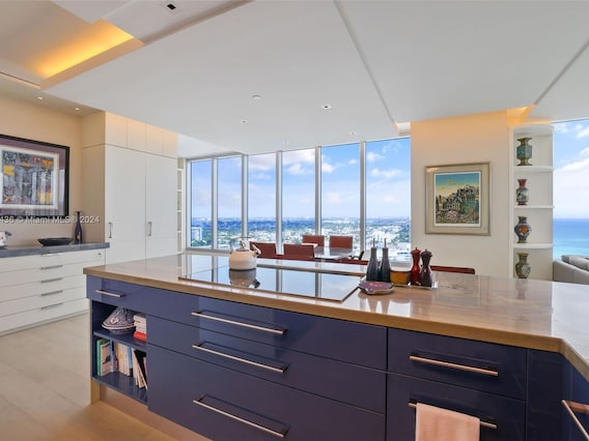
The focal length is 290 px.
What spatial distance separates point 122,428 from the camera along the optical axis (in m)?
1.78

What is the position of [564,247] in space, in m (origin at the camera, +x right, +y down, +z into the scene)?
(3.65, 0.37, 3.88)

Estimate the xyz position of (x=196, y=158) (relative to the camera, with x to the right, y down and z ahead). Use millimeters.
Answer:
(-2536, -1601, 7601)

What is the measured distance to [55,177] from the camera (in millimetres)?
4012

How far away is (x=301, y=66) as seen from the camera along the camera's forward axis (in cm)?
246

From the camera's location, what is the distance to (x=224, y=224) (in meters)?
7.31

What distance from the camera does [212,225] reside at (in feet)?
24.4

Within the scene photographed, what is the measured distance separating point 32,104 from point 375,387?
5.15 m

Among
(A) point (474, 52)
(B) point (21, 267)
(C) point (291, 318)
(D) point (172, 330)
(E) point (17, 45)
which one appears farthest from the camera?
(B) point (21, 267)

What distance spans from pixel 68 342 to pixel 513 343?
148 inches

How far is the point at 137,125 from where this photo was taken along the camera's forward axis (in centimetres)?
443

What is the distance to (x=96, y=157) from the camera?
414cm

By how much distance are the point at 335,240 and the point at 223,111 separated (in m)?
2.85

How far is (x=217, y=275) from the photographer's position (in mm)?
1680

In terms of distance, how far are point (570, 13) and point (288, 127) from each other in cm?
305

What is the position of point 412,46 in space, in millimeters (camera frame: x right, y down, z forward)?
(888, -1316, 2182)

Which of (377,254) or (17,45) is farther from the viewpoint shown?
(17,45)

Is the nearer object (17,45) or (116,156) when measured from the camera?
(17,45)

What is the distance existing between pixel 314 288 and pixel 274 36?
1761mm

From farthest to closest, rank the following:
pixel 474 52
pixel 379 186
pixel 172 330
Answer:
1. pixel 379 186
2. pixel 474 52
3. pixel 172 330

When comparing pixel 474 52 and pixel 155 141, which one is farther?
pixel 155 141

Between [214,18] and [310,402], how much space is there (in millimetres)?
2224

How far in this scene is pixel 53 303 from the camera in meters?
3.54
